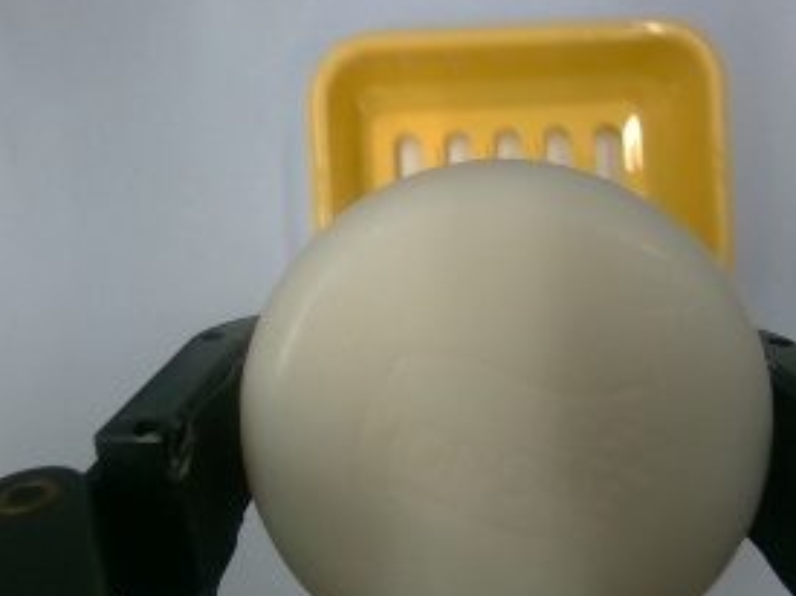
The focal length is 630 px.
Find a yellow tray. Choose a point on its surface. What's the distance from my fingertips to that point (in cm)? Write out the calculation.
Where the fingertips would meet: pixel (470, 377), depth ≈ 11.2 cm
Yellow tray: pixel (594, 96), depth ≈ 21.0 cm
Forward = object depth − fingertip depth = 21.0 − 11.2 = 9.8 cm
Right of the fingertips ≈ 5.0 cm
Down from the fingertips ≈ -8.7 cm
Total distance = √(forward² + right² + down²) = √(9.8² + 5.0² + (-8.7)²) = 14.0 cm
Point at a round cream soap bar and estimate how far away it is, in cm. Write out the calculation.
Position in the image: (510, 397)
Edges: (244, 418), (768, 418)
Span in pixels = 768 − 244 = 524 px
Physical span ≈ 6.4 cm
Depth = focal length × physical span ÷ span in pixels = 630 × 6.4 ÷ 524 = 7.7 cm
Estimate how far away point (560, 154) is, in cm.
21.6
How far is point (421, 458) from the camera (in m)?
0.07
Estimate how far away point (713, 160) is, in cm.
19.2
